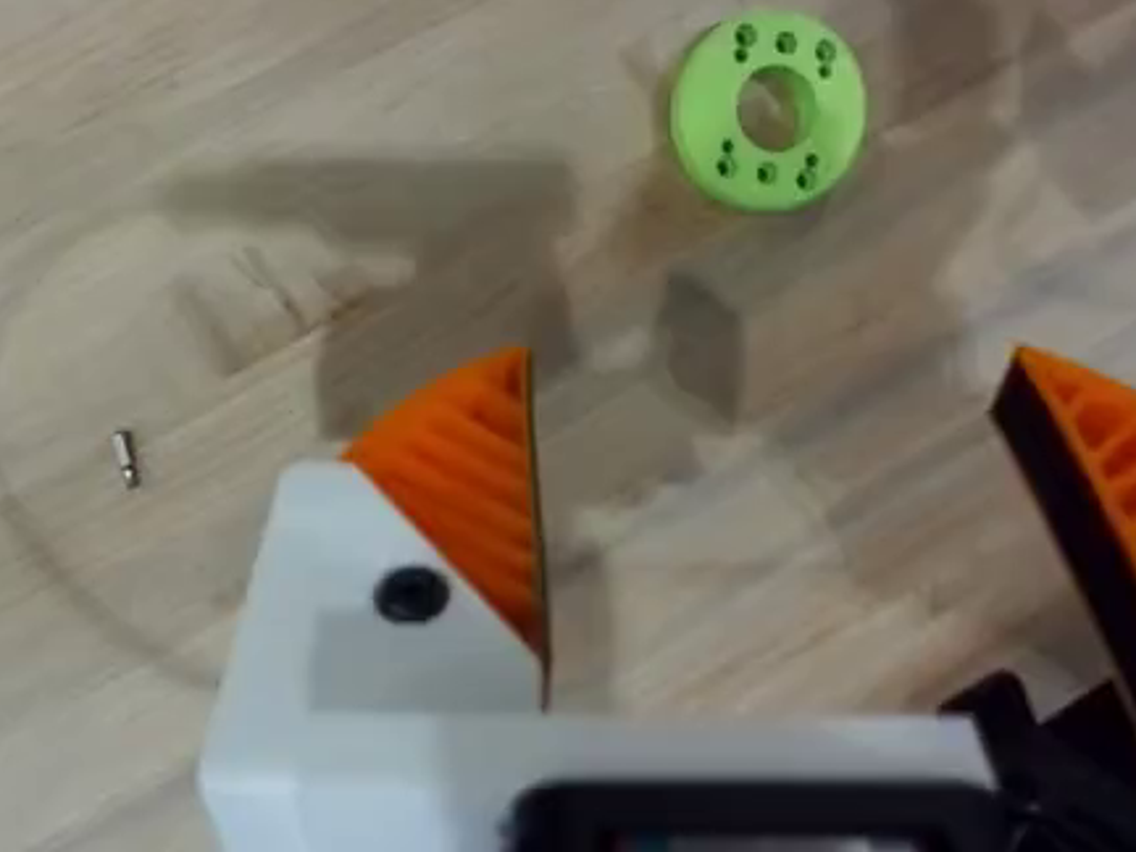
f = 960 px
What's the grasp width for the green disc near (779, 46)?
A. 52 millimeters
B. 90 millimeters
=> B
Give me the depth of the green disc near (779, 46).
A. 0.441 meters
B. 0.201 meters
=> A
